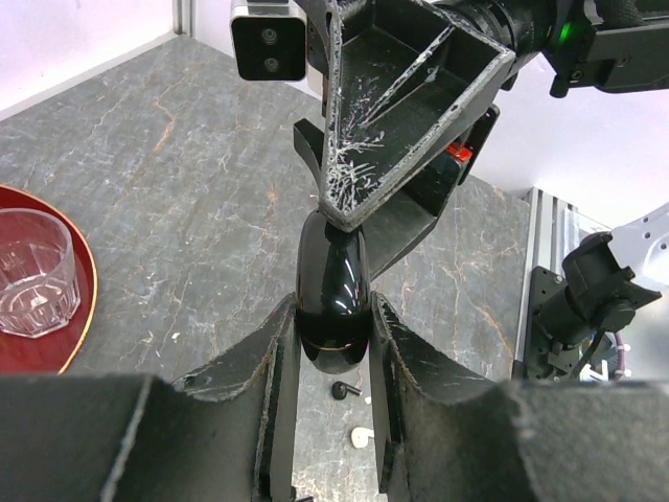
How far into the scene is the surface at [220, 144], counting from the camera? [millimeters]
The surface at [220, 144] sits about 587 millimeters away.

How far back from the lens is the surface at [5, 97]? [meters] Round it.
Roughly 0.53 meters.

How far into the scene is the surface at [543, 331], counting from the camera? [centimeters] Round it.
The camera is 52 centimeters from the surface at [543, 331].

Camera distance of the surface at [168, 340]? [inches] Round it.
16 inches or so.

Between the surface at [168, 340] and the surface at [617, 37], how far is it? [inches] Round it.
Approximately 16 inches.

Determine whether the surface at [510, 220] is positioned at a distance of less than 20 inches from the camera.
no

